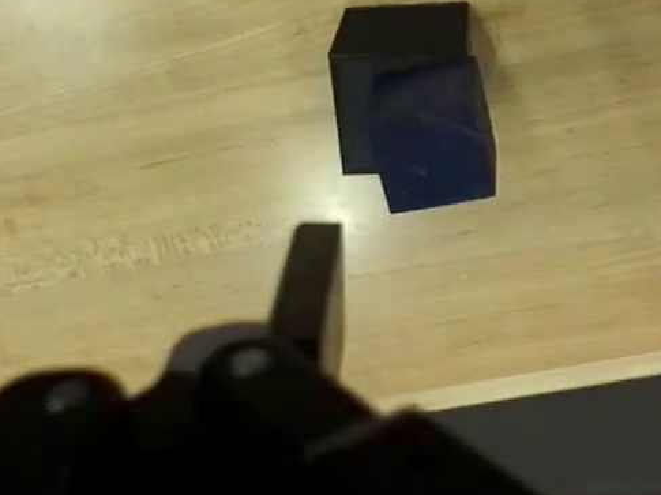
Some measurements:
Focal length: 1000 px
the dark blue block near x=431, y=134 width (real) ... 0.052 meters
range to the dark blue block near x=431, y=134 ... 0.430 meters
